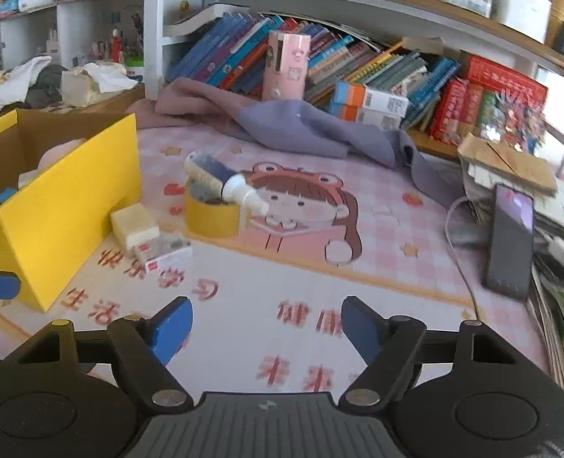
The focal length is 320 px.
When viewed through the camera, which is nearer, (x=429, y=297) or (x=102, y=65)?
(x=429, y=297)

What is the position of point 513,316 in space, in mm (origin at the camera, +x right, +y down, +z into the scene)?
(281, 106, 316)

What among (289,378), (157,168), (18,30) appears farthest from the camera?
(18,30)

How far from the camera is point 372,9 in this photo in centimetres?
63.7

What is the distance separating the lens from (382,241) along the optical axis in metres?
0.400

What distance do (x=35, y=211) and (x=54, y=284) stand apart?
7.8cm

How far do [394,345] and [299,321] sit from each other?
22.1cm

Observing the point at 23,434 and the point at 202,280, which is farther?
the point at 202,280

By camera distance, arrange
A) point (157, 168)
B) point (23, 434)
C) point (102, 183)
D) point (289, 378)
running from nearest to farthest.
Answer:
point (23, 434), point (289, 378), point (102, 183), point (157, 168)

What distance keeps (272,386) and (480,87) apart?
0.716m

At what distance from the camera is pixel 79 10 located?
711mm

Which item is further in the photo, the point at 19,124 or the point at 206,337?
the point at 19,124

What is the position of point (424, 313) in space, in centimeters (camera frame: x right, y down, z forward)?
(14.9, 8.8, 31.3)

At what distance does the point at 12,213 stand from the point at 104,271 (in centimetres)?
12.6

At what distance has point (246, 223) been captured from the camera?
385 mm

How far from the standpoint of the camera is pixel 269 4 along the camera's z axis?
0.712 metres

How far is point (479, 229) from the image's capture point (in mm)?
421

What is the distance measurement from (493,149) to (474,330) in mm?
536

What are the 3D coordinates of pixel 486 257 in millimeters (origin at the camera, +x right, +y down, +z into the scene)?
(266, 37, 367)

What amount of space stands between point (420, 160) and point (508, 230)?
0.703 ft

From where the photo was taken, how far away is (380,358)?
0.072 m

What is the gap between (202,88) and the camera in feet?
1.907

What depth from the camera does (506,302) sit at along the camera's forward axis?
0.335 meters
